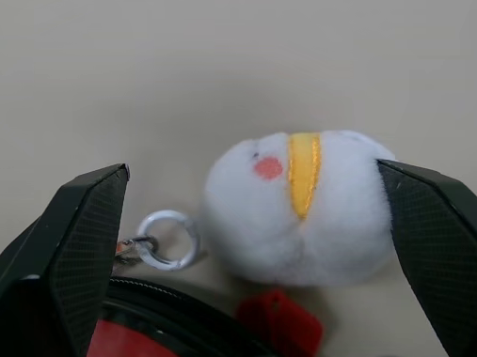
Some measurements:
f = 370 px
The width of the small white-and-yellow plush ball is 47 millimetres.
The distance from the camera to the small white-and-yellow plush ball is 94 millimetres.
